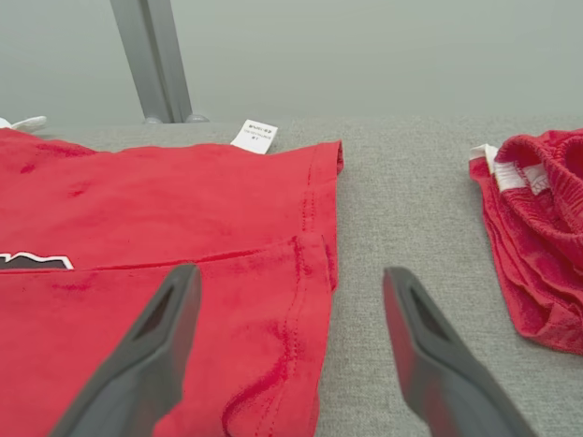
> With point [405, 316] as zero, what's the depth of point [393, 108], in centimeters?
60.3
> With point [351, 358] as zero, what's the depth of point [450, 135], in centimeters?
16.5
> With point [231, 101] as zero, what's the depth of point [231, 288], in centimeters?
-47.4
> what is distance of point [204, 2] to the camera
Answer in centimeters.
61.3
